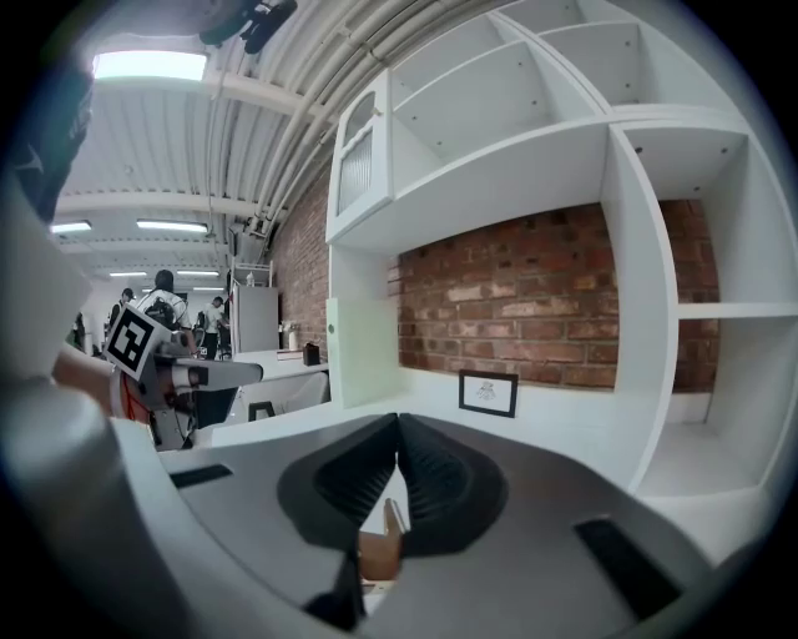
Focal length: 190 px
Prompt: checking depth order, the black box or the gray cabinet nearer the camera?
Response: the black box

